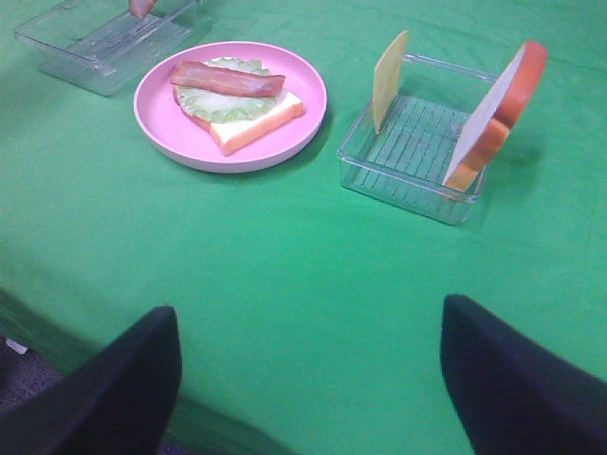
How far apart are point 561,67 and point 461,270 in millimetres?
363

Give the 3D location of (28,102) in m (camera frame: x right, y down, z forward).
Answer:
(-0.303, -0.119, 0.528)

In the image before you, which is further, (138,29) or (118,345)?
(138,29)

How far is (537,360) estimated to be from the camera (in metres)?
0.086

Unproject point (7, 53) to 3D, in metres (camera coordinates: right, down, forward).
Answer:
(-0.362, -0.192, 0.585)

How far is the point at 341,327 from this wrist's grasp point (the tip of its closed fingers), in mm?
259

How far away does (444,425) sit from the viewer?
328mm

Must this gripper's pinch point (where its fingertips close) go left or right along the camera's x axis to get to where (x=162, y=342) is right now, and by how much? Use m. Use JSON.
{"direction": "left", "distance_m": 0.031}

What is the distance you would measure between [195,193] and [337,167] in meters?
0.143

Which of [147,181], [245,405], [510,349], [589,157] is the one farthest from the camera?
[589,157]

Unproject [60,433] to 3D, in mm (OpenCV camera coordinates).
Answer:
(-34, 31, 67)

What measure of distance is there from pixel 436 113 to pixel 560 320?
26.2 cm

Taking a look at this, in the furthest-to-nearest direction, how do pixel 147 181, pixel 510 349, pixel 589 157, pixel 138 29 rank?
1. pixel 138 29
2. pixel 589 157
3. pixel 147 181
4. pixel 510 349

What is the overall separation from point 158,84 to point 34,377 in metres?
0.796

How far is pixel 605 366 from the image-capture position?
0.359m

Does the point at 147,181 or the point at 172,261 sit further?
the point at 147,181

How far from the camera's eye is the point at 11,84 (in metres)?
0.547

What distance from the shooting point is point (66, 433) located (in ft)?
0.219

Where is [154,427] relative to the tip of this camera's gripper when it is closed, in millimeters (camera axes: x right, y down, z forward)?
(-31, 14, -20)

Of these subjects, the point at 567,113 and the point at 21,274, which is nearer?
the point at 21,274

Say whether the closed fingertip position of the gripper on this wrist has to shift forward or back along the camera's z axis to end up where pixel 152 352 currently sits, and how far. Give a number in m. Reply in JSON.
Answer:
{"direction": "back", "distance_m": 0.022}

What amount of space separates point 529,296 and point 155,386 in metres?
0.367

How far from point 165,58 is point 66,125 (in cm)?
15.3

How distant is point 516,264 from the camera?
414 millimetres

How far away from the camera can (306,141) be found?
1.581ft

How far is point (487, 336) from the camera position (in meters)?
0.095

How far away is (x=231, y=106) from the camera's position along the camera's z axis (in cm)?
50.1
